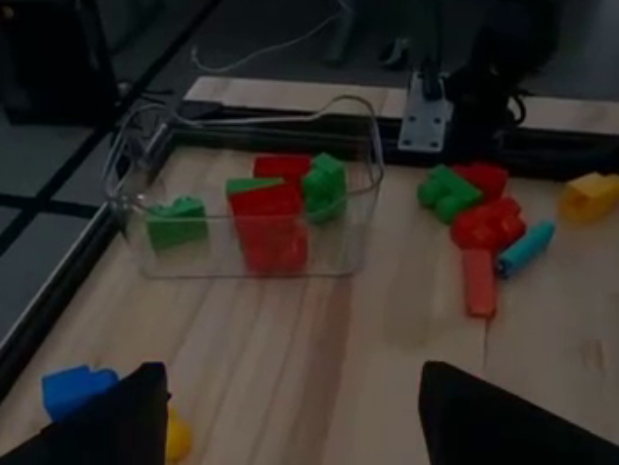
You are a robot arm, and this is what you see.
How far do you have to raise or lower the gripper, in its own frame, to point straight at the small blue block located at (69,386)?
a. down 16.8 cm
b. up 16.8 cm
a.
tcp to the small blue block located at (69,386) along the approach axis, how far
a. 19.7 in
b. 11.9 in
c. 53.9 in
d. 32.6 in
b.
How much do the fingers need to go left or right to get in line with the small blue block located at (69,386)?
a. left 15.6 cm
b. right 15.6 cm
a.
